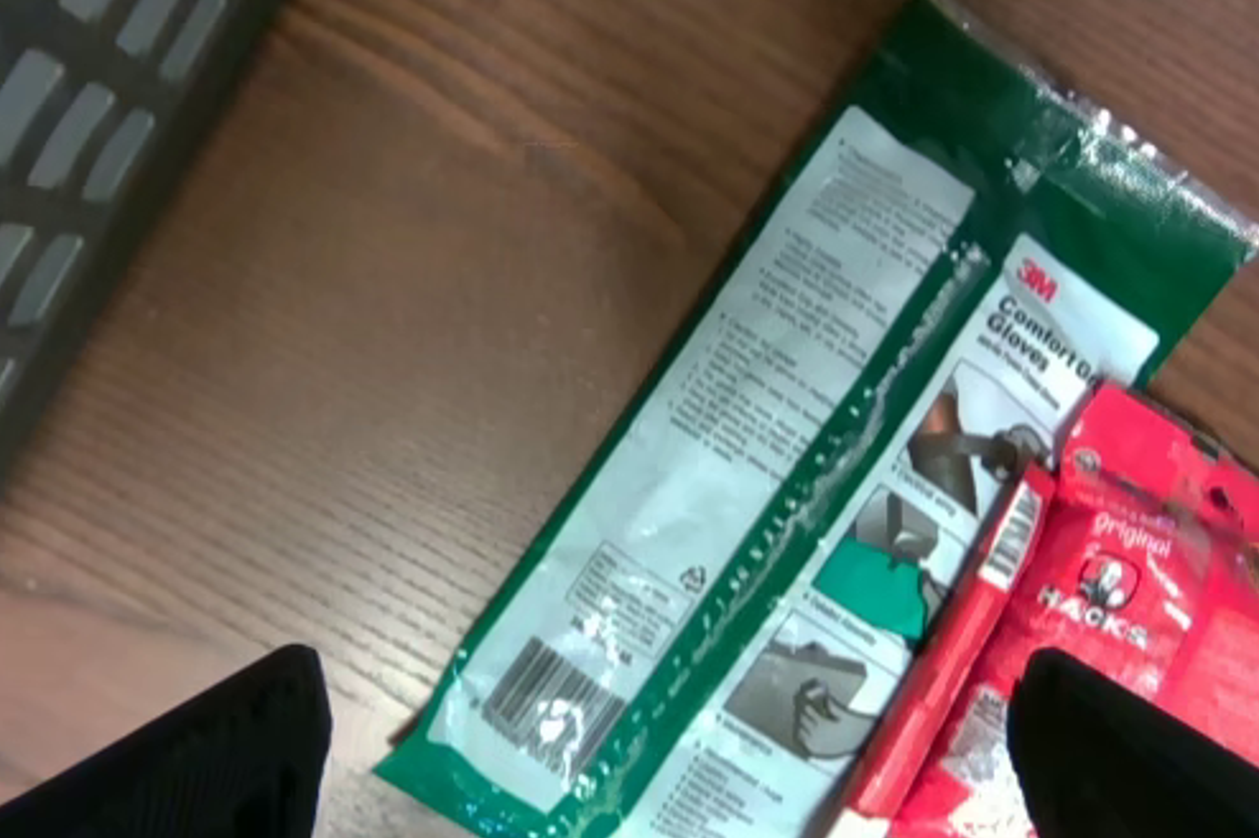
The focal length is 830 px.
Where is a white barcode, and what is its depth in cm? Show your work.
Location: (551, 709)
Edges: (503, 676), (598, 743)
Size in the image = sqrt((598 - 503)^2 + (743 - 676)^2) = 116 px
True size ≈ 3.7 cm
Distance = focal length * true size / size in the image = 830 * 3.7 / 116 = 26.5 cm
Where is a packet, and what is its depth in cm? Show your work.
Location: (982, 261)
Edges: (651, 377), (944, 590)
Size in the image = sqrt((944 - 651)^2 + (590 - 377)^2) = 362 px
True size ≈ 11.4 cm
Distance = focal length * true size / size in the image = 830 * 11.4 / 362 = 26.1 cm
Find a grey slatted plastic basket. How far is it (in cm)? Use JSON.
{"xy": [42, 54], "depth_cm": 16.0}
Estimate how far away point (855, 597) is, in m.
0.259
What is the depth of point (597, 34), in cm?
26.8
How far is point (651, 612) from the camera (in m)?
0.258
